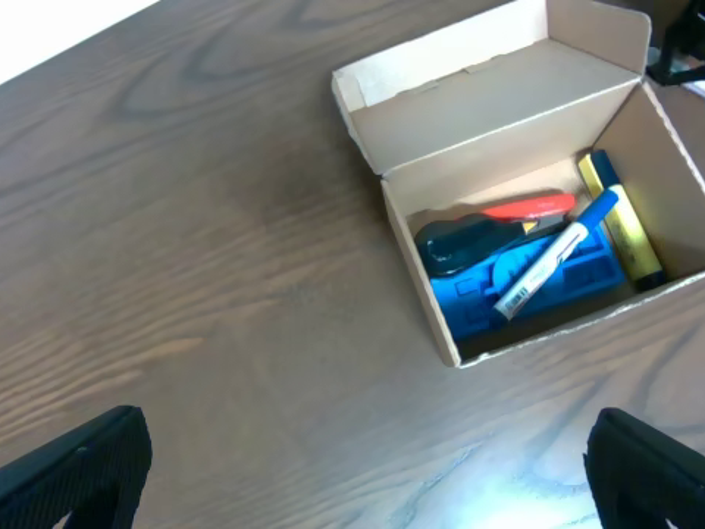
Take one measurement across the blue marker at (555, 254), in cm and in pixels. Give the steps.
Actual span ≈ 12.9 cm
Edges: (501, 313), (615, 191)
Span in pixels = √((615 - 501)² + (313 - 191)²) = 167 px
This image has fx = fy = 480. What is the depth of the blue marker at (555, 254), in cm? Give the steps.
Distance from the camera = focal length × actual span / span in pixels = 480 × 12.9 / 167 = 37.1 cm
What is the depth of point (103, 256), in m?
0.44
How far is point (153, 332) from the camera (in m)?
0.42
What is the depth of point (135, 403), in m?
0.41
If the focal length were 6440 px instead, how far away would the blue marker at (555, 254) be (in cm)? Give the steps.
Distance from the camera = focal length × actual span / span in pixels = 6440 × 12.9 / 167 = 497.5 cm
